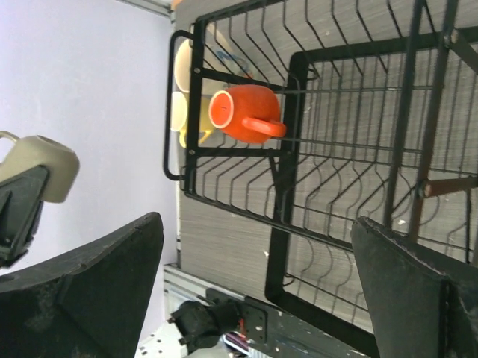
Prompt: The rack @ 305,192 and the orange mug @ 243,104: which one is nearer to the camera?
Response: the orange mug

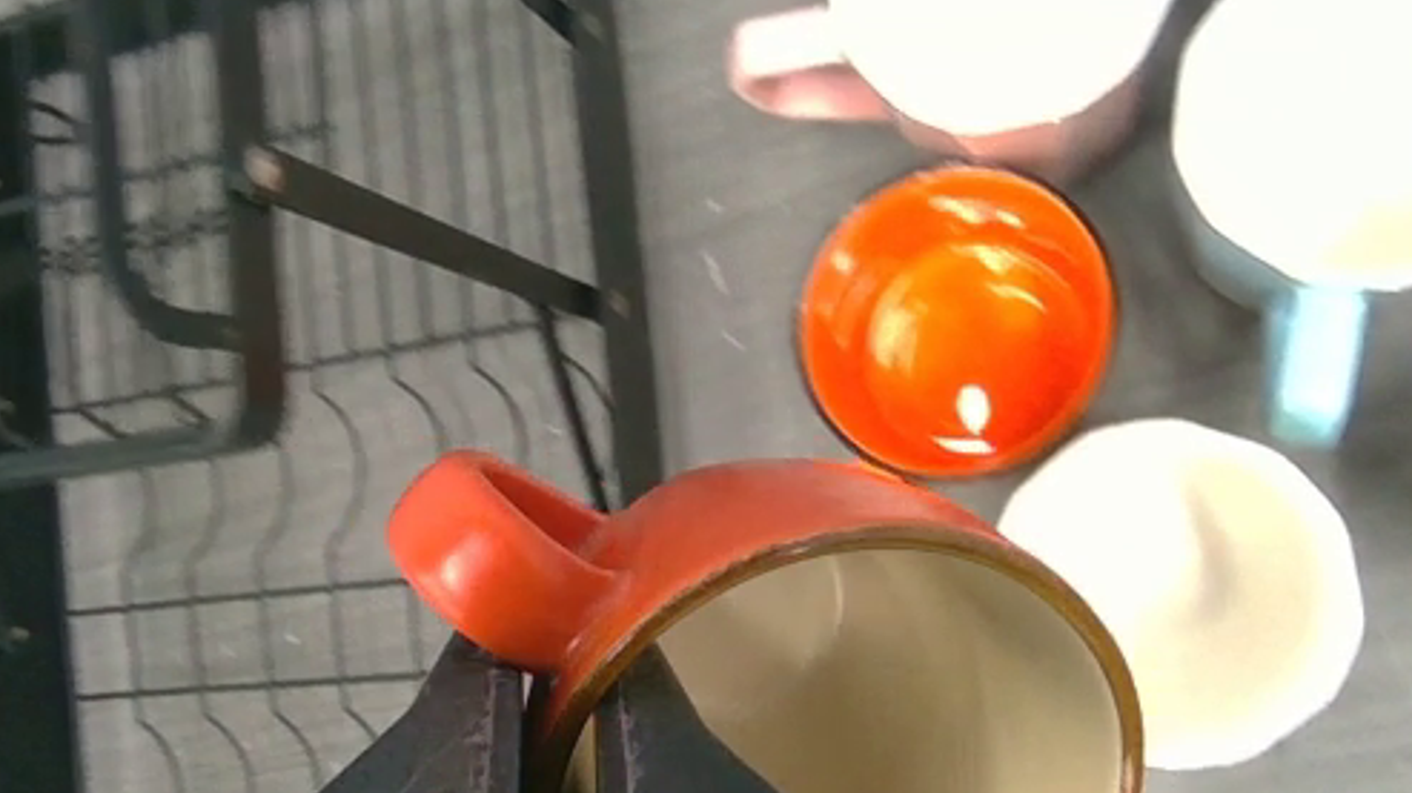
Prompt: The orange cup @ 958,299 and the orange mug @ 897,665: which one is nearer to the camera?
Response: the orange mug

